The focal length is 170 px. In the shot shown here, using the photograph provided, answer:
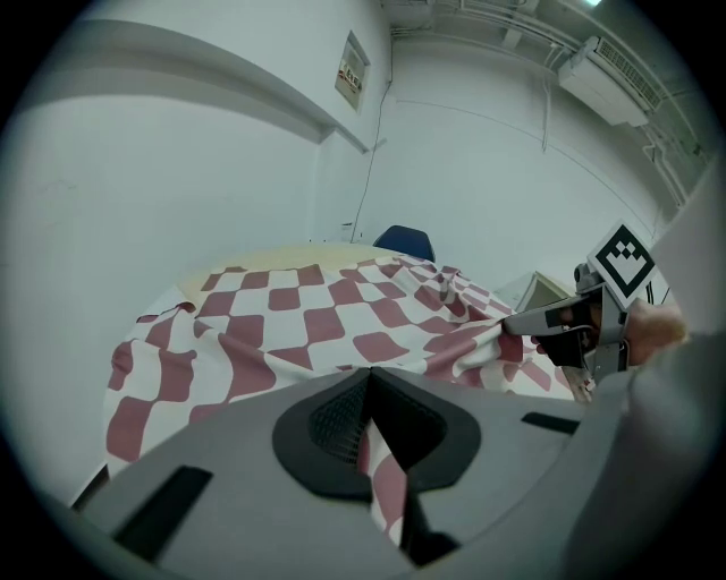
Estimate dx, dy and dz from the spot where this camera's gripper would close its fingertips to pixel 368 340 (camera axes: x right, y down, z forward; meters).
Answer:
(-0.003, 0.034, 0.164)

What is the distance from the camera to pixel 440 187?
1.451 m

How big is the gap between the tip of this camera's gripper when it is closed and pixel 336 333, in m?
0.178

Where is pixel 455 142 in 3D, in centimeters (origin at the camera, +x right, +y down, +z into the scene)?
(84.7, -137.0, 121.1)

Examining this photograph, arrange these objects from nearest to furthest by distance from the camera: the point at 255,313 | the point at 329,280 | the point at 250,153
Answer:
the point at 255,313
the point at 329,280
the point at 250,153

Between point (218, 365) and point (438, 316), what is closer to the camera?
point (218, 365)

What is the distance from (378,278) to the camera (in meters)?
0.495

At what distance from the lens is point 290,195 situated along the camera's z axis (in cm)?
94.6

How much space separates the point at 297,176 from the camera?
36.60 inches

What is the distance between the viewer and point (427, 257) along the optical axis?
3.605 ft

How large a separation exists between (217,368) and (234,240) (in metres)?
0.742

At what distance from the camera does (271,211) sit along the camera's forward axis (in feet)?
2.790

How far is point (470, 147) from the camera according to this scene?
46.89 inches

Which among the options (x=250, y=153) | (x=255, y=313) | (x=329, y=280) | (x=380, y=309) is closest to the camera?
(x=255, y=313)

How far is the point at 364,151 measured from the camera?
1.388m

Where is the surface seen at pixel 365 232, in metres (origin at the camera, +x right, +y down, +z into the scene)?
(0.007, -0.607, 1.844)

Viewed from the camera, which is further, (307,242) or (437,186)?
(437,186)

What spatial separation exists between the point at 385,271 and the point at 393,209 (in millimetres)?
1391

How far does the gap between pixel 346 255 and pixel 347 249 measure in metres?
0.068

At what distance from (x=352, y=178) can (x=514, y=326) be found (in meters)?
1.650

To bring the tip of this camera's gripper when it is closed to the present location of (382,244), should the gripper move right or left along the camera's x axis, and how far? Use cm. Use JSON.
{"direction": "right", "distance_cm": 11.1}

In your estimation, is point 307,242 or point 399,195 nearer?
point 307,242

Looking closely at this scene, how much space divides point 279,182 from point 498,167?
1.869 meters

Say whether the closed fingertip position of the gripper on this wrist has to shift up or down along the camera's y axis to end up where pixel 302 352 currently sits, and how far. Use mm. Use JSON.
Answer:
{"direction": "down", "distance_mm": 42}

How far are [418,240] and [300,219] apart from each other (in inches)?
32.85

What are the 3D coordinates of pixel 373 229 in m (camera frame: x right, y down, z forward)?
(0.093, -0.638, 1.819)

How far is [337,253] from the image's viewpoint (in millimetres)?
627
